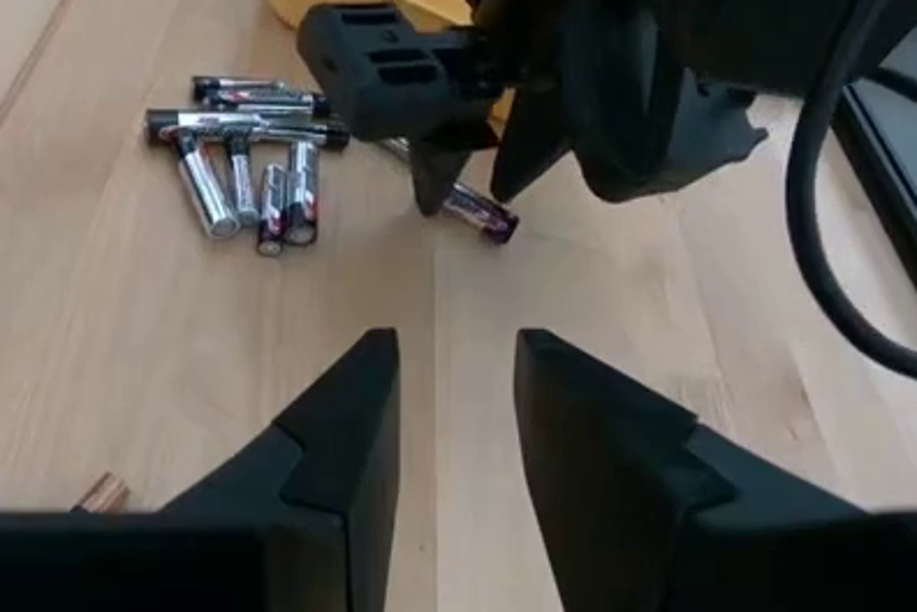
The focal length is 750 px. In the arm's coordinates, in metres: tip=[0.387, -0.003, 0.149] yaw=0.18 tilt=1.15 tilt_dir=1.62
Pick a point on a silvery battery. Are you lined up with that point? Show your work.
Silvery battery: at (204, 188)
Where the gripper would land, going straight down: below the picture
Offset right in the picture ≈ -0.047 m
Offset up in the picture ≈ 0.159 m
Picture right, in the arm's axes = (cos(yaw), sin(yaw)) = (cos(0.18), sin(0.18)) = (0.984, 0.179)
Picture up, in the arm's axes = (-sin(yaw), cos(yaw)) = (-0.179, 0.984)
Move = offset right × picture right + offset up × picture up = -0.047 × (0.984, 0.179) + 0.159 × (-0.179, 0.984) = (-0.075, 0.148) m
Goal = tip + move = (0.387, -0.003) + (-0.075, 0.148) = (0.312, 0.145) m
Length of the move = √((-0.075)² + 0.148²) = 0.166 m
Lined up (within 0.02 m)? 0.166 ≥ 0.02, so no
